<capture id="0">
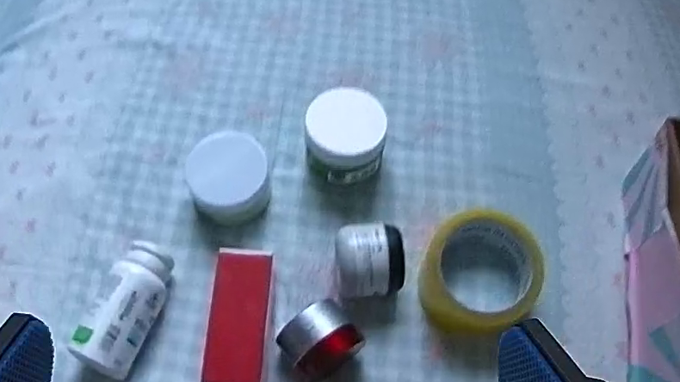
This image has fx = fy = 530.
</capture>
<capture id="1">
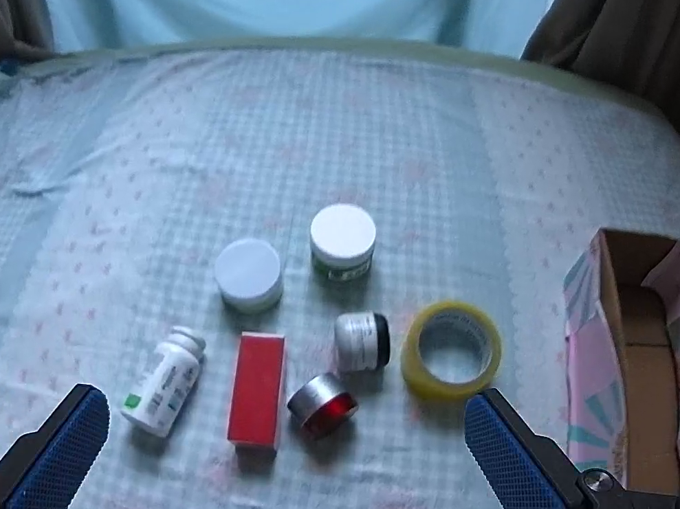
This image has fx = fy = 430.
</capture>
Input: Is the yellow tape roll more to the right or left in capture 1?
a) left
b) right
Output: b
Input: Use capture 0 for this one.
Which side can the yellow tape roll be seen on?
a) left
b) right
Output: b
